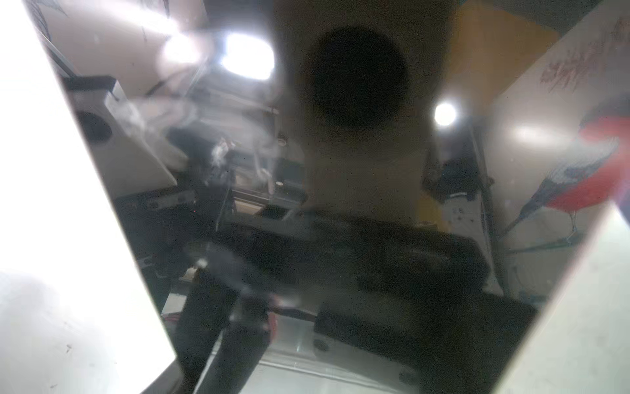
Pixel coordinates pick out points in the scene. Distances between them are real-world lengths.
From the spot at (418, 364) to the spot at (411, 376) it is 0.8 cm.
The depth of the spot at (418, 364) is 6.9 cm.
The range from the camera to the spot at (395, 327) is 7.6 cm.
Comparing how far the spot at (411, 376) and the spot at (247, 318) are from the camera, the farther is the spot at (247, 318).
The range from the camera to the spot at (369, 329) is 7.8 cm.
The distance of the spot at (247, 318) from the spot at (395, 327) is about 5.3 cm.
